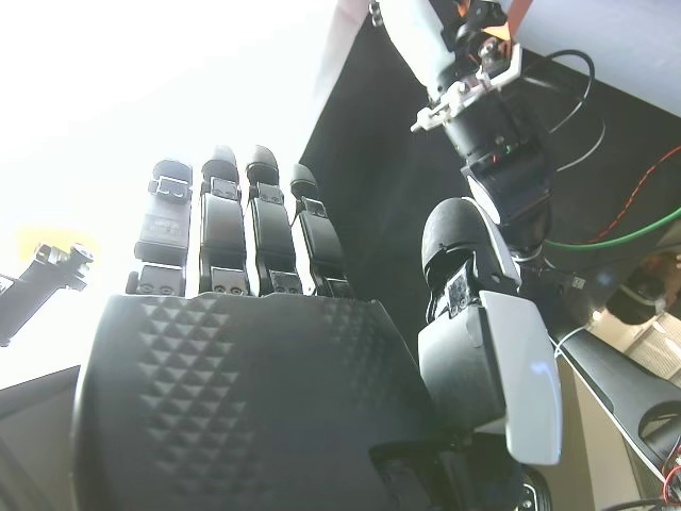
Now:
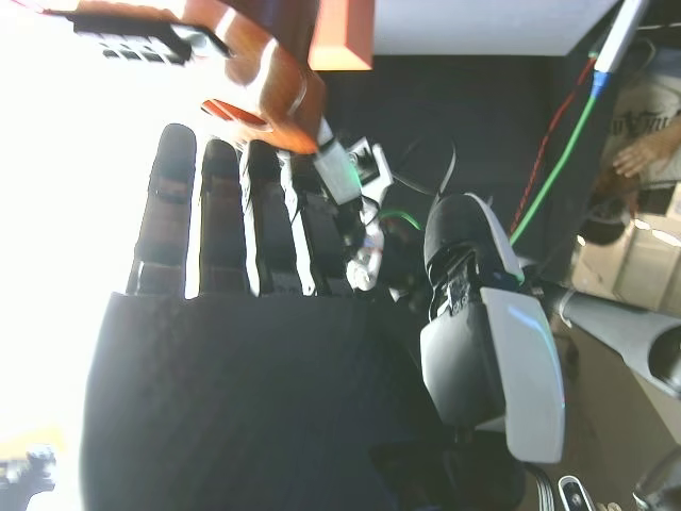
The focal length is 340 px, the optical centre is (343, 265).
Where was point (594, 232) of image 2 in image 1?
[620, 307]
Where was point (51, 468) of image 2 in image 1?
[87, 268]
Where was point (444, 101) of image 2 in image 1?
[547, 115]
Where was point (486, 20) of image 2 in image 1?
[633, 48]
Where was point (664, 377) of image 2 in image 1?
[648, 441]
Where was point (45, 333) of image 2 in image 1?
[123, 151]
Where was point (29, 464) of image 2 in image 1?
[71, 255]
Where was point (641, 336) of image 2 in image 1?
[640, 397]
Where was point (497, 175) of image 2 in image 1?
[561, 208]
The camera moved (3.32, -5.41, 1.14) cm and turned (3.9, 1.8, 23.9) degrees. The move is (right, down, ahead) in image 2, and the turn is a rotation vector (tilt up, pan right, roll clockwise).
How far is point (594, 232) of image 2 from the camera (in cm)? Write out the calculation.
Match in image 1: (620, 307)
Lens distortion: too large to triangulate
Depth by eye ≈ 102.7 cm
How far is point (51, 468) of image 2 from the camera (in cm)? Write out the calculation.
Match in image 1: (87, 268)
Lens distortion: too large to triangulate
Depth by eye ≈ 26.4 cm
